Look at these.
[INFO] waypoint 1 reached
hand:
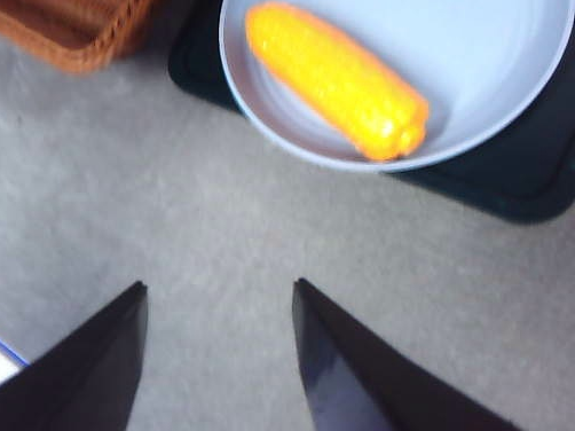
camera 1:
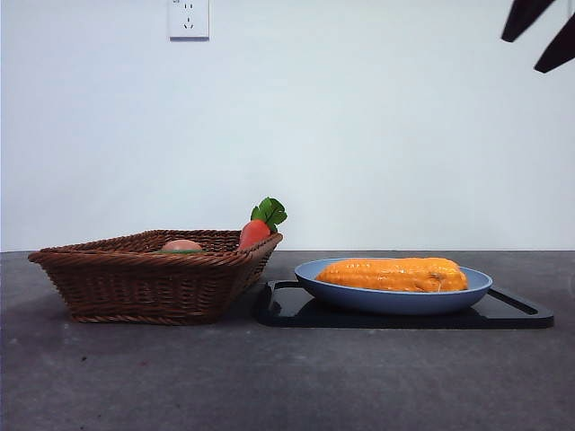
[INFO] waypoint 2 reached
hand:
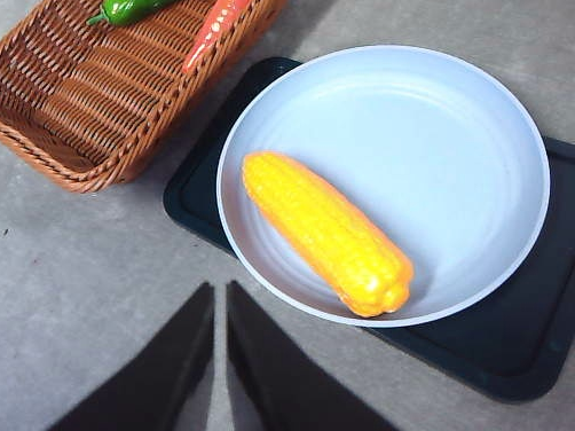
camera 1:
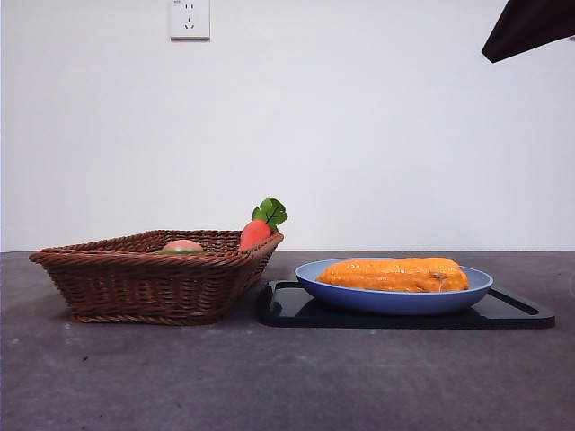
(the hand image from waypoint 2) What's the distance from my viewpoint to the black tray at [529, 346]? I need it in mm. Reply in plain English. Close to 278 mm.
